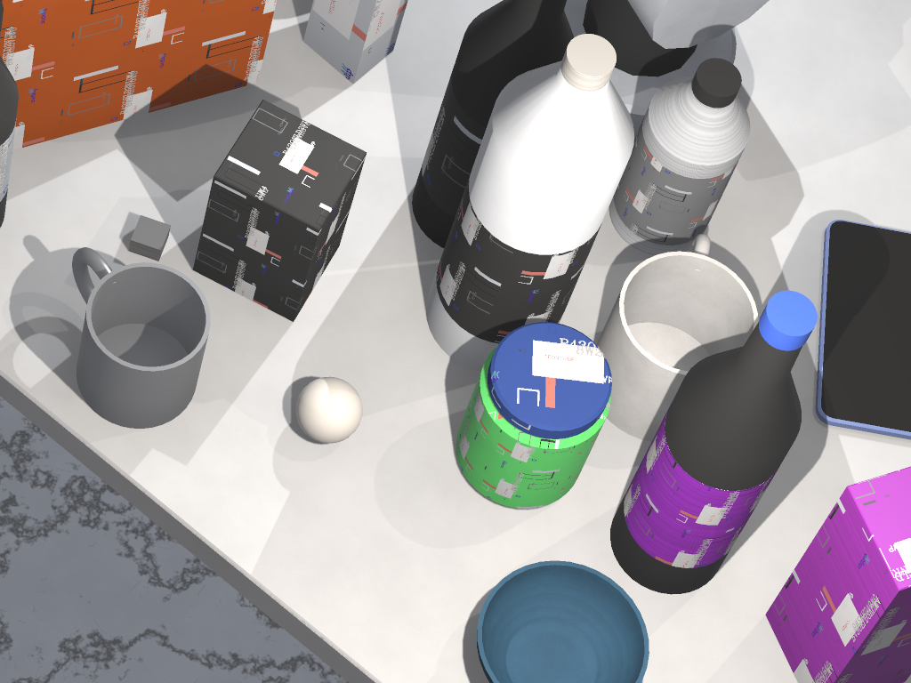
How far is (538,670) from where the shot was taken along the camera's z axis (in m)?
2.047

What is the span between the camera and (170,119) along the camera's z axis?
220.1cm

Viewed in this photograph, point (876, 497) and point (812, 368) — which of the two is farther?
point (812, 368)

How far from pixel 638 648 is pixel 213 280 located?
37.4 cm

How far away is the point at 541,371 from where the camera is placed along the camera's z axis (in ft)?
6.656

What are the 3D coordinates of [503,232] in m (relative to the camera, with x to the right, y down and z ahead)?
(0.029, -0.067, 2.009)

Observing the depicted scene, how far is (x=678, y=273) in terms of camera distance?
6.990 feet

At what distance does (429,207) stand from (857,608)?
1.353 ft

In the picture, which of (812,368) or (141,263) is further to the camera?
(812,368)

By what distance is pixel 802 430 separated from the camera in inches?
85.50

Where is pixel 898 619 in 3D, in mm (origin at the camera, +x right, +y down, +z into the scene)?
(266, 167, 1962)

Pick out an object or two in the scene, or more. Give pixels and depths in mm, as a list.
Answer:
- bottle (714, 454): 1934 mm

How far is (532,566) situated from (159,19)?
1.401ft

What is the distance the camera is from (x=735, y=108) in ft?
6.931

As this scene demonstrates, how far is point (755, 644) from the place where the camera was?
208.8 cm

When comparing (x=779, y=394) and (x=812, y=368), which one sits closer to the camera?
(x=779, y=394)

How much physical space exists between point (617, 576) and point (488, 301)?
196 mm

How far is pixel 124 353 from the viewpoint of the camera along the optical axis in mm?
2103
